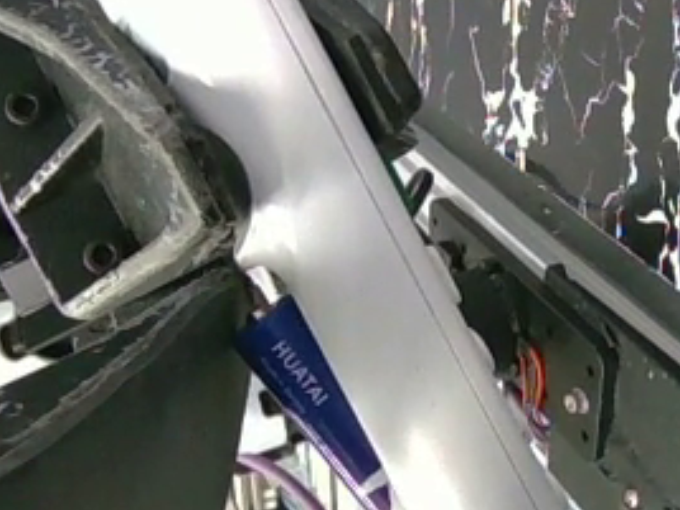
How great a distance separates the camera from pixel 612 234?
45.9 centimetres

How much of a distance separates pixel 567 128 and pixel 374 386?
0.372 meters

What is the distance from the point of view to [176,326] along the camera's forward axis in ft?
0.408

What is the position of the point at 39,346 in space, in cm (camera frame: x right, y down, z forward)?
(-9.2, 2.8, 33.8)

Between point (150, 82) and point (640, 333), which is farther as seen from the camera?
point (640, 333)

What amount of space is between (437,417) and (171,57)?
5.9 centimetres

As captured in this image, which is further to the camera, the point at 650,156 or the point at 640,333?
the point at 640,333

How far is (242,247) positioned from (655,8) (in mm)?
307

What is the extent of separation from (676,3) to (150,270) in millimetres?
296

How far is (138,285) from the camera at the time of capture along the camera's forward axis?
162mm

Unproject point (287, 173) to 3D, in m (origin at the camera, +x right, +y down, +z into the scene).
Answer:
(-0.006, -0.010, 0.130)

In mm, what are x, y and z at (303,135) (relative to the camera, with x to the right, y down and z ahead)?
(-4, -15, 129)

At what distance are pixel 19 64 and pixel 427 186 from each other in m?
0.454

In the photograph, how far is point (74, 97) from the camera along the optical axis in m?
0.173

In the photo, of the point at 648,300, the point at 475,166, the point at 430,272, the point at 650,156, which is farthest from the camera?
the point at 475,166

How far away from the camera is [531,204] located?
0.536 metres

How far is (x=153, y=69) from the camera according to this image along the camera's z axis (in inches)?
5.47

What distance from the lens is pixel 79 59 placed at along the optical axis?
0.464 feet

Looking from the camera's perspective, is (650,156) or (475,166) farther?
(475,166)

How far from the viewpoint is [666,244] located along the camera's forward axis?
42.2cm

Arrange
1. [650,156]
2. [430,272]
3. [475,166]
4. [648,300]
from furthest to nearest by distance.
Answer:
[475,166] → [648,300] → [650,156] → [430,272]

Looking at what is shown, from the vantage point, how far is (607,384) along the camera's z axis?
0.480 metres

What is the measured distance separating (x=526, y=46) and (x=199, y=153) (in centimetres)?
40.4
